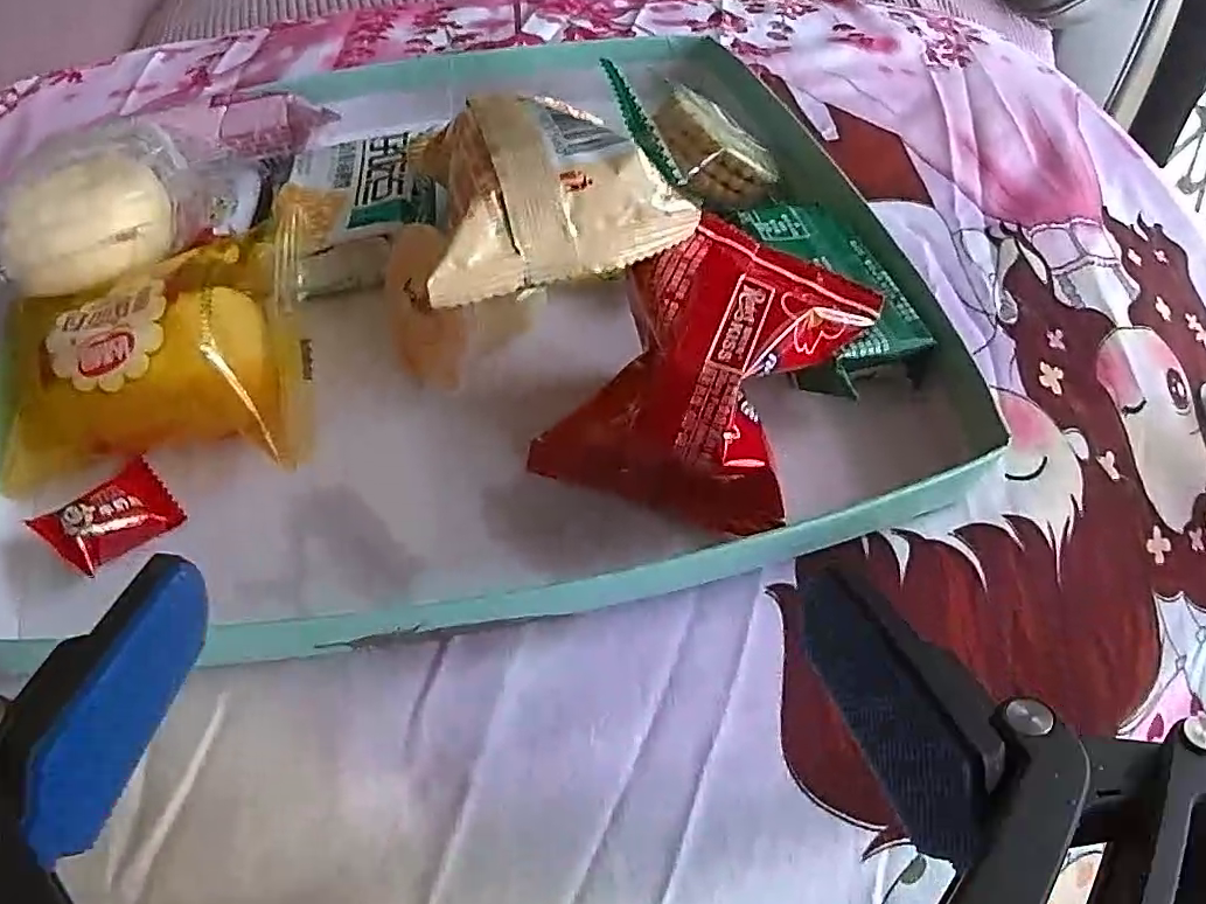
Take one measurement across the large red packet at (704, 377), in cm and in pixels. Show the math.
Actual span ≈ 7.4 cm
Endpoints: (646, 504), (765, 247)
Span in the image = √((765 − 646)² + (504 − 247)²) = 283 px
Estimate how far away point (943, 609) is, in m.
0.158
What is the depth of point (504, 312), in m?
0.204
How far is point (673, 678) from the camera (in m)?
0.157
